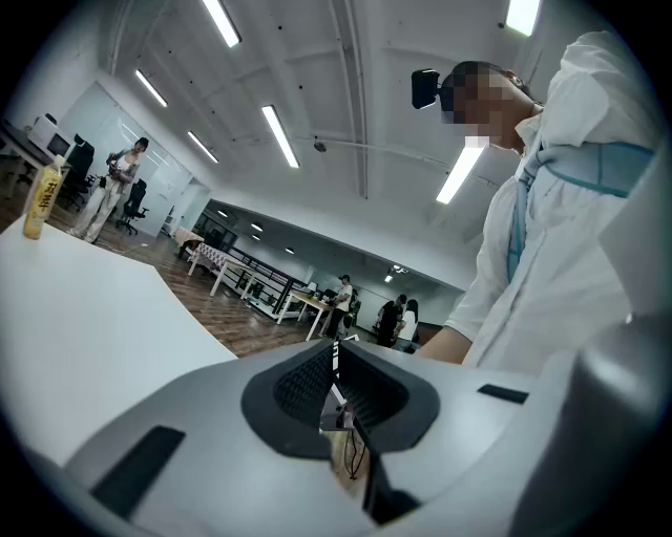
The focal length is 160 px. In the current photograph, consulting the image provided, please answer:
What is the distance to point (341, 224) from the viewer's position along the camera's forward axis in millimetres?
3282

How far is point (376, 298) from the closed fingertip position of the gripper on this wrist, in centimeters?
465.6

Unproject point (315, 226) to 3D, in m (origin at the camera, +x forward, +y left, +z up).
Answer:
(3.388, 0.435, 0.873)

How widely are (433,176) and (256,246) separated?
16.537ft

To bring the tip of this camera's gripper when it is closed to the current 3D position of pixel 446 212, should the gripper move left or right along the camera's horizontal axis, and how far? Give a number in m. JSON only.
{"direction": "right", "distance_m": 1.963}

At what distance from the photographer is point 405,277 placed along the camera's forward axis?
4456mm

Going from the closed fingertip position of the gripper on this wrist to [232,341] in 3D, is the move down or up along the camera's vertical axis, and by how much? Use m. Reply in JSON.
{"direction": "down", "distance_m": 0.792}

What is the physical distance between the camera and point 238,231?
5.069 meters

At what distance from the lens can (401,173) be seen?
7.791 ft

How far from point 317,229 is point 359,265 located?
1.900 meters

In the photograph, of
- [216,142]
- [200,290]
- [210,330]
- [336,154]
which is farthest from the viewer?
[216,142]

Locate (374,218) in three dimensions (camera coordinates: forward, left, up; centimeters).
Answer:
(317.2, -80.9, 98.5)

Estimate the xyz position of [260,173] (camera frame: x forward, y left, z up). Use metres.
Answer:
(4.087, 2.220, 2.761)

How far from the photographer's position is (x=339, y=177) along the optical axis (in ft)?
10.413

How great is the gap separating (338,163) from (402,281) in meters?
3.560

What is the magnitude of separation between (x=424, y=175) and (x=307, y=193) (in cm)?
258.3

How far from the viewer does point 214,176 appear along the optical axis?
13.333ft

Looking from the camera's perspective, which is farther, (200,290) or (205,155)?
(205,155)

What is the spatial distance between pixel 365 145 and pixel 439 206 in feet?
5.492

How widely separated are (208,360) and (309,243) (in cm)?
457.0

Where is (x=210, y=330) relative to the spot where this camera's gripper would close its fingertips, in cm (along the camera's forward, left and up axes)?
(129.6, 137.9, -66.5)

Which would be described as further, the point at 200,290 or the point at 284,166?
the point at 284,166

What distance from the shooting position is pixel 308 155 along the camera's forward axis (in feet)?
9.502

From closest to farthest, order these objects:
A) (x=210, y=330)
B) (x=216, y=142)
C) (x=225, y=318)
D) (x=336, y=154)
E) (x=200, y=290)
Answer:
(x=210, y=330)
(x=225, y=318)
(x=200, y=290)
(x=336, y=154)
(x=216, y=142)

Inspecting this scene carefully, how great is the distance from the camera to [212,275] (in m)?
3.473

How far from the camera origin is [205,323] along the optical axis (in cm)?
146.4

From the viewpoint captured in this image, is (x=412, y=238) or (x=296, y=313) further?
(x=296, y=313)
